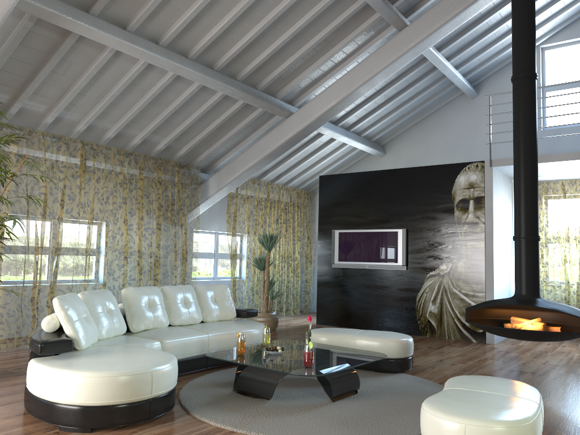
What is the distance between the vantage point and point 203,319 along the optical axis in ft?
17.9

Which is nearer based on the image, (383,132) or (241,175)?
(241,175)

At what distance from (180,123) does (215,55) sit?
137 centimetres

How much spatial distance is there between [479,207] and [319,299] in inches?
121

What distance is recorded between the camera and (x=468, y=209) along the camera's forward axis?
7.35 metres

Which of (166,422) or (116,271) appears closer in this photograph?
(166,422)

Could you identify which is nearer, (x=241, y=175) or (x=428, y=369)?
(x=428, y=369)

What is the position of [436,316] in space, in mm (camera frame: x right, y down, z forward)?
(2185, 1484, 7497)

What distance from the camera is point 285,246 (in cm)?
2243

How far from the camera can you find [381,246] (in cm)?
806

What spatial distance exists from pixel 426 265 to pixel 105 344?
507 cm

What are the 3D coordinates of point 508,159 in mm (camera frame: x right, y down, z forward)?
(3082, -817, 7072)

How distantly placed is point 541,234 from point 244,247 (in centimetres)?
801

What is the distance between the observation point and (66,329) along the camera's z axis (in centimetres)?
374

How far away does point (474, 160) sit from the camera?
901cm

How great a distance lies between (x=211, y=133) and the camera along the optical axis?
25.0 ft

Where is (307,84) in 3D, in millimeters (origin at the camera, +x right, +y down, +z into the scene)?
(252, -1938, 7330)

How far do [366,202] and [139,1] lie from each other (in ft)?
15.5

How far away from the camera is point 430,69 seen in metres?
8.17

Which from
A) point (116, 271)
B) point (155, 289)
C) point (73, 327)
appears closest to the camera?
point (73, 327)

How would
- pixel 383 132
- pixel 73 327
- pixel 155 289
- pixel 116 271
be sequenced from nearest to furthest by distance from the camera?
pixel 73 327
pixel 155 289
pixel 383 132
pixel 116 271

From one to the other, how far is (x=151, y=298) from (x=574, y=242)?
36.9 feet

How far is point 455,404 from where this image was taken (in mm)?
2652
